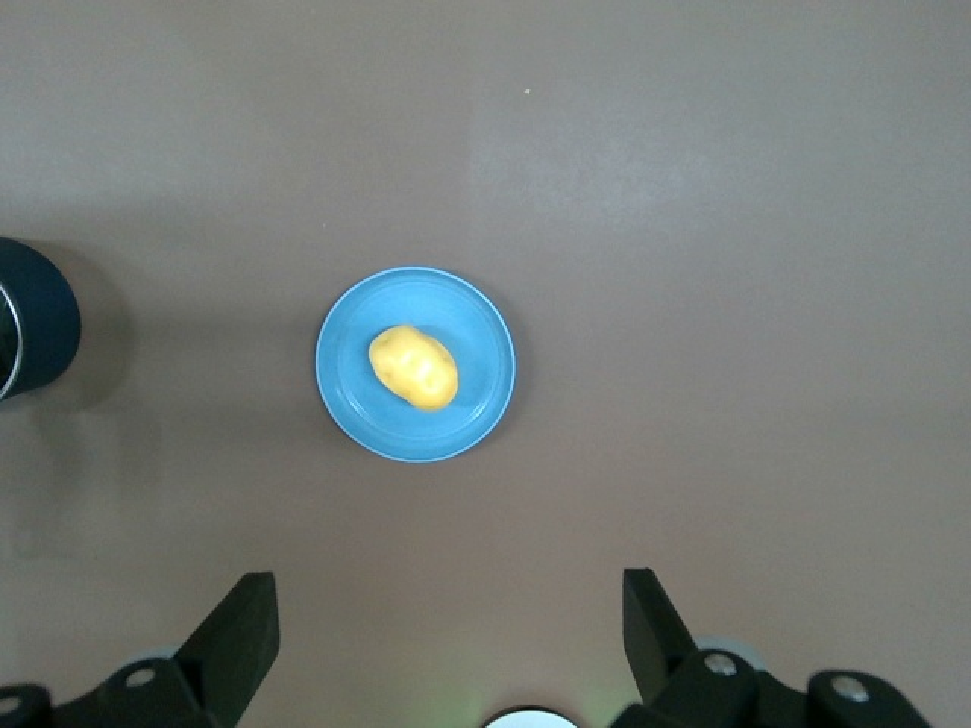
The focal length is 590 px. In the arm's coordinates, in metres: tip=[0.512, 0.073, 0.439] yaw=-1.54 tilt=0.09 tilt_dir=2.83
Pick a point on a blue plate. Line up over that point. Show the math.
Blue plate: at (430, 299)
Going straight down, the gripper lands at: (487, 339)
Gap right in the image ~ -0.056 m
Gap up in the image ~ 0.040 m
Image right, in the arm's axes = (cos(yaw), sin(yaw)) = (cos(-1.54), sin(-1.54)) = (0.031, -1.000)
Image up, in the arm's axes = (-sin(yaw), cos(yaw)) = (1.000, 0.031)
Move = gap right * image right + gap up * image up = -0.056 * (0.031, -1.000) + 0.040 * (1.000, 0.031) = (0.038, 0.057) m
Target = tip + move = (0.512, 0.073) + (0.038, 0.057) = (0.550, 0.130) m
Length of the move = sqrt(0.038**2 + 0.057**2) = 0.069 m
Lined up before the move (within 0.02 m)? 0.069 >= 0.02, so no
